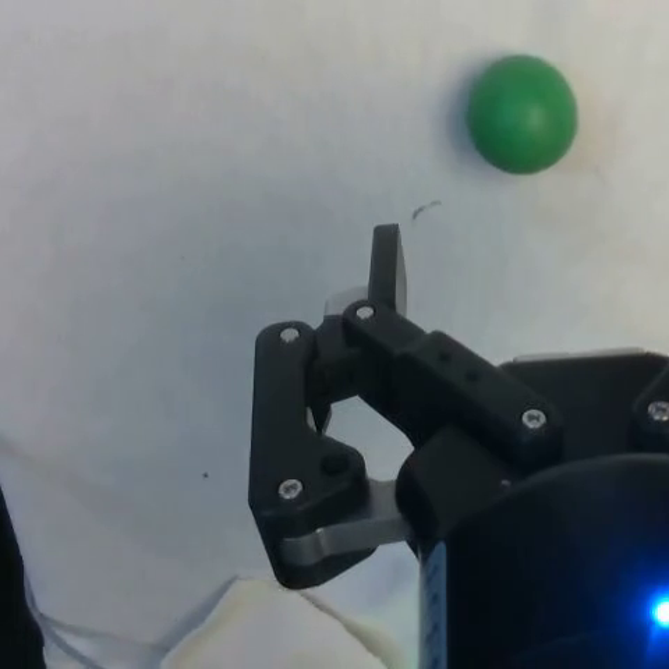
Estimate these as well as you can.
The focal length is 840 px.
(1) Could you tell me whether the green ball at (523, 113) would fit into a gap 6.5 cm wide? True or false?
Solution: True.
